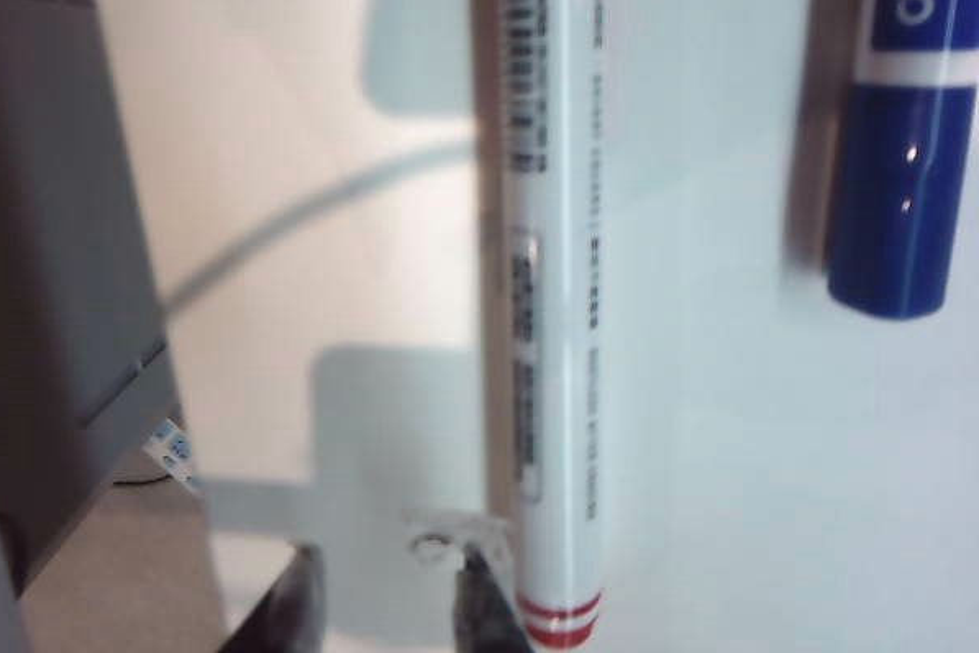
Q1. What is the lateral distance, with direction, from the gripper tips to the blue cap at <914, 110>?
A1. Right 6.8 cm

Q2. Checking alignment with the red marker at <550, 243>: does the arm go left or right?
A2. Right

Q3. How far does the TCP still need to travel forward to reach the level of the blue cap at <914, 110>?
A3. 3.4 cm

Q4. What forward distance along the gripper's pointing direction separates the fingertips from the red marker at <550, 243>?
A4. 3.1 cm

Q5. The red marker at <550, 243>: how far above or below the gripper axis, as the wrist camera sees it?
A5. Up 2.7 cm

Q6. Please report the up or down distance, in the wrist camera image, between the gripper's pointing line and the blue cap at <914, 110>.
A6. Up 4.6 cm

